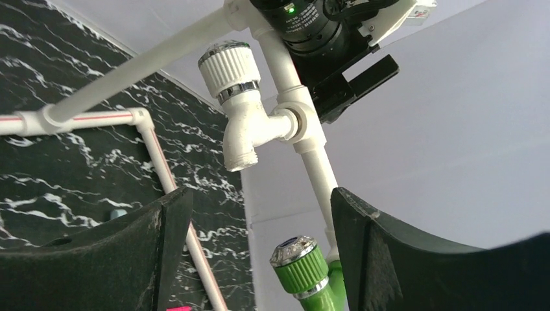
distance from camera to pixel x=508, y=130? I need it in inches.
roughly 24.9 inches

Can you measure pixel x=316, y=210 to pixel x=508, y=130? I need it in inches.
roughly 19.3 inches

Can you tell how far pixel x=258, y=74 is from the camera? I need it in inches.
roughly 7.4 inches

